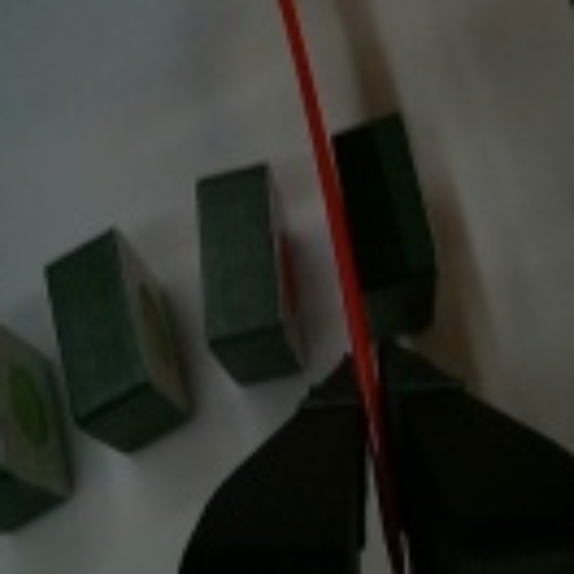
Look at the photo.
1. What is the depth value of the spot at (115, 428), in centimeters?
16.1 centimeters.
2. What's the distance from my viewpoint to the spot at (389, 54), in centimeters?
19.3 centimeters.
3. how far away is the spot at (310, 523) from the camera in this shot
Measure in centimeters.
7.8 centimeters.
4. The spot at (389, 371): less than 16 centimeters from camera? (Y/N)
Y.
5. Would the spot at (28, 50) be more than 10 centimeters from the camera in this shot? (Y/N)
Y.
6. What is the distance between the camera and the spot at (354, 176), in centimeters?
15.5 centimeters.
